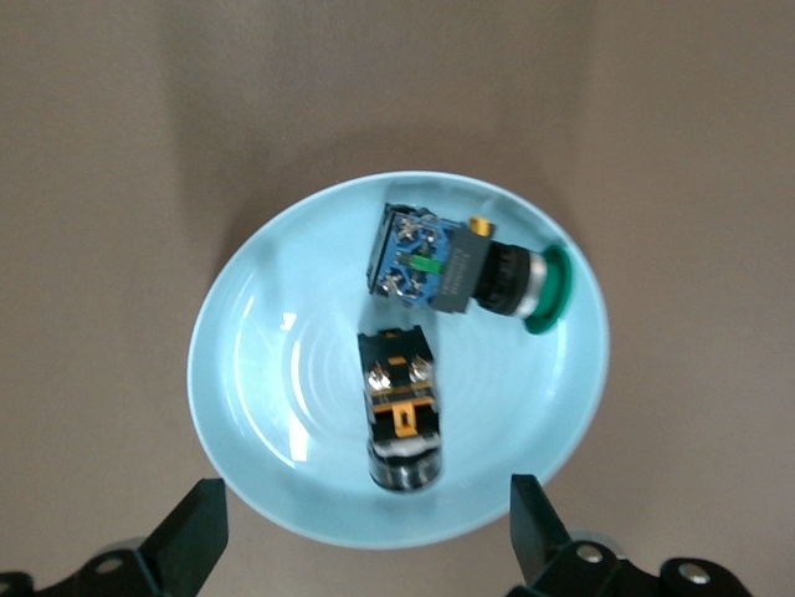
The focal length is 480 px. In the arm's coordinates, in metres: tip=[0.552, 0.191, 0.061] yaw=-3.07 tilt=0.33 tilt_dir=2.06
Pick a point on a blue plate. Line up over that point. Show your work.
Blue plate: pixel (275, 378)
Spot straight below the gripper: (361, 407)
Gap right in the picture ≈ -0.039 m
Gap up in the picture ≈ 0.007 m
Picture right, in the arm's axes = (cos(yaw), sin(yaw)) = (cos(-3.07), sin(-3.07)) = (-0.997, -0.072)
Picture up, in the arm's axes = (-sin(yaw), cos(yaw)) = (0.072, -0.997)
Move = gap right · picture right + gap up · picture up = -0.039 · (-0.997, -0.072) + 0.007 · (0.072, -0.997) = (0.039, -0.004) m
Goal = tip + move = (0.552, 0.191) + (0.039, -0.004) = (0.591, 0.187) m
Distance to move = √(0.039² + (-0.004)²) = 0.039 m
Lined up before moving (within 0.02 m)? 0.039 ≥ 0.02, so no
